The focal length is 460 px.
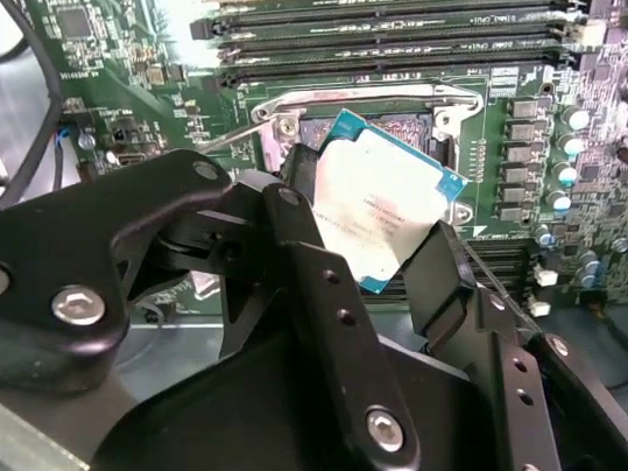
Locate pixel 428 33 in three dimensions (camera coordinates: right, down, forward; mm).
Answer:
(47, -82, 186)

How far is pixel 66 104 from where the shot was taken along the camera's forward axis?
0.219 metres

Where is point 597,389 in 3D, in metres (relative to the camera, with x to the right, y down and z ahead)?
(0.062, 0.034, 0.098)

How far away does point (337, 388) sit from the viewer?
64 mm

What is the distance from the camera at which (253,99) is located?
0.687 feet

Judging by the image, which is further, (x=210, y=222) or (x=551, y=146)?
(x=551, y=146)

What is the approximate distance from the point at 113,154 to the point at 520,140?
0.186 metres

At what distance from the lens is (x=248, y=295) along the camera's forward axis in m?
0.110

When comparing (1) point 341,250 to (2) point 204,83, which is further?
(2) point 204,83

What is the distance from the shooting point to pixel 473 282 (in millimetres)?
124

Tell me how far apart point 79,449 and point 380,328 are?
8.50 inches

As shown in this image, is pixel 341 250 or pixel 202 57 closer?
pixel 341 250

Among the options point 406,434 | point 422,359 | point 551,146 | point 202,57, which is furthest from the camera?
point 551,146

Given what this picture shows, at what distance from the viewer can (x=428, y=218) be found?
0.146 metres

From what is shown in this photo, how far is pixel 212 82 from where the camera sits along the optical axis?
0.681 ft

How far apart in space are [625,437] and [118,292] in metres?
0.094

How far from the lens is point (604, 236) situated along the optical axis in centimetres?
22.9

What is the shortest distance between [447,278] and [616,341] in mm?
160

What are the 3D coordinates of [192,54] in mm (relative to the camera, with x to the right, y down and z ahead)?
(-52, -78, 201)

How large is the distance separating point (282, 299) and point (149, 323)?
0.217 meters

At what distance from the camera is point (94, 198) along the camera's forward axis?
81 millimetres

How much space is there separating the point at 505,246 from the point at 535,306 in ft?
0.115

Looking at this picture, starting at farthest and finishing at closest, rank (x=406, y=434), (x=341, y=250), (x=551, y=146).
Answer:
(x=551, y=146) → (x=341, y=250) → (x=406, y=434)
